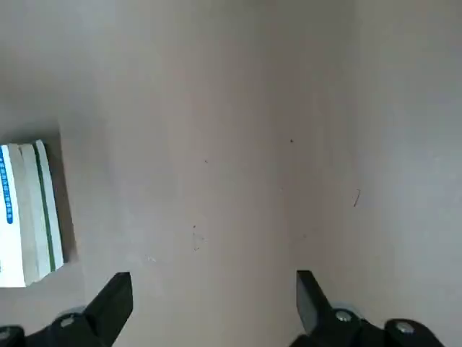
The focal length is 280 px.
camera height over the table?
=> 326 millimetres.
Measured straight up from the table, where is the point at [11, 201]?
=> 48 millimetres.
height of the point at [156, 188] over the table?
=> 0 millimetres.
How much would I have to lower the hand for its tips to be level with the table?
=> 179 millimetres.
